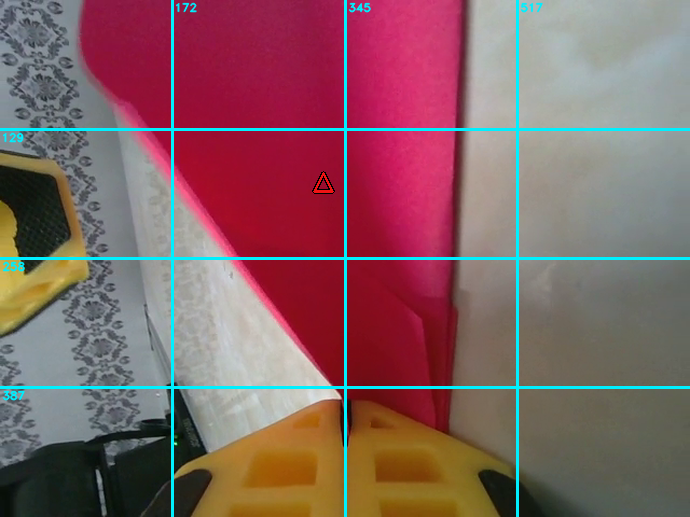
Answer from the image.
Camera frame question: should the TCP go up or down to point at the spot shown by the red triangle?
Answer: Up.
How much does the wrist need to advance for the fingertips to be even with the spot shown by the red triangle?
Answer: 0.8 centimeters.
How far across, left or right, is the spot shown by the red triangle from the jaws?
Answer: 0.5 centimeters to the left.
